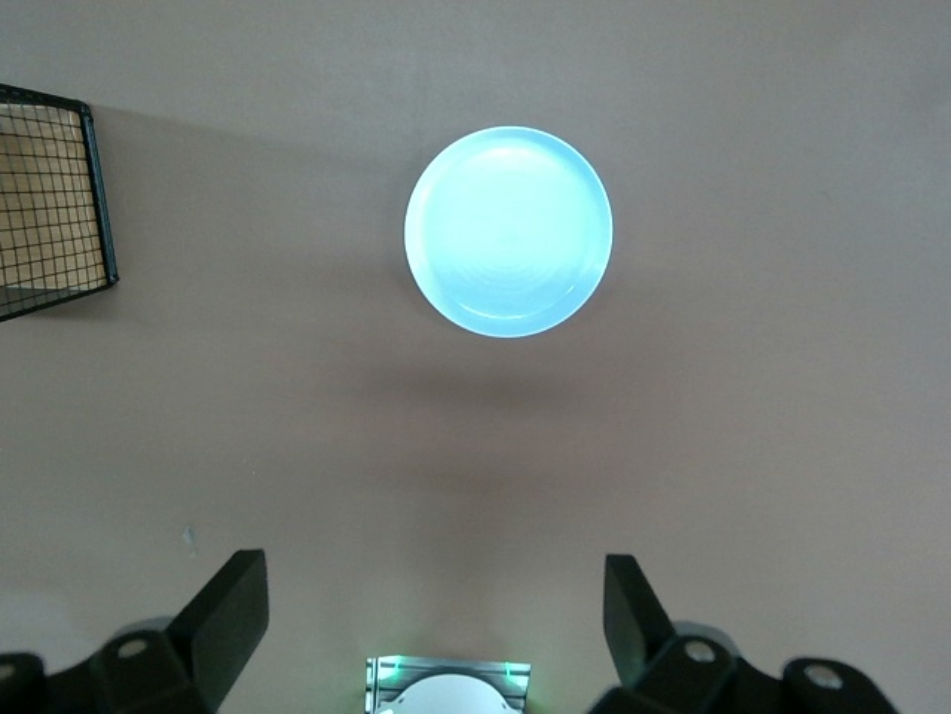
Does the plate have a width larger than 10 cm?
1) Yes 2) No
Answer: 1
